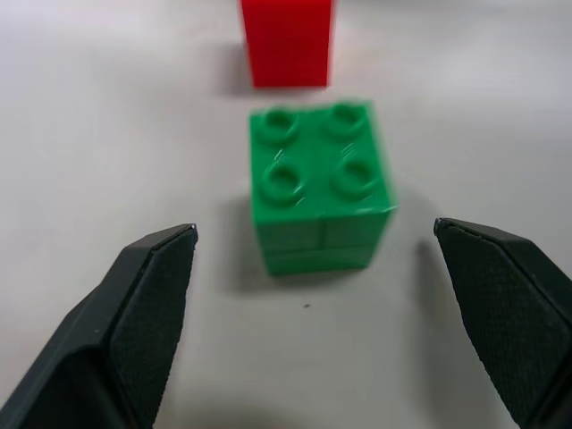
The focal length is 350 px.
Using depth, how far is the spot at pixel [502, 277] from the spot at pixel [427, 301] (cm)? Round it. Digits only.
4
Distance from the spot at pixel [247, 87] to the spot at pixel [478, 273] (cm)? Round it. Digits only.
11
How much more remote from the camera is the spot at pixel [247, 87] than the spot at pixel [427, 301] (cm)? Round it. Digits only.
5
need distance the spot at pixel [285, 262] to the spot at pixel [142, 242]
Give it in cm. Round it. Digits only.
4
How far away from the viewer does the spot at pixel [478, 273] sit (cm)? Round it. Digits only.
8
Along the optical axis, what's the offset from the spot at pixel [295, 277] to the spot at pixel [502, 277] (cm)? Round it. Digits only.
-4
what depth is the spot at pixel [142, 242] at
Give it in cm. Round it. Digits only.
8
